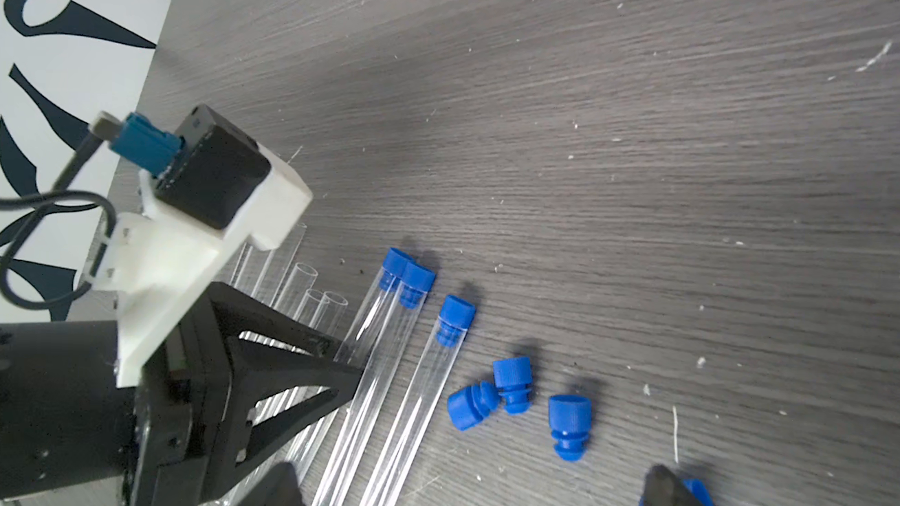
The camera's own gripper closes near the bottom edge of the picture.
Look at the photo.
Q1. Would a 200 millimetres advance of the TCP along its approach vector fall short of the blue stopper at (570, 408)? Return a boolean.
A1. false

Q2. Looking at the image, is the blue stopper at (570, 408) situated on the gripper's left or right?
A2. Right, judging by the image.

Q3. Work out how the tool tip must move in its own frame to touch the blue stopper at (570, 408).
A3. It's 31 millimetres right, 49 millimetres down and 64 millimetres forward.

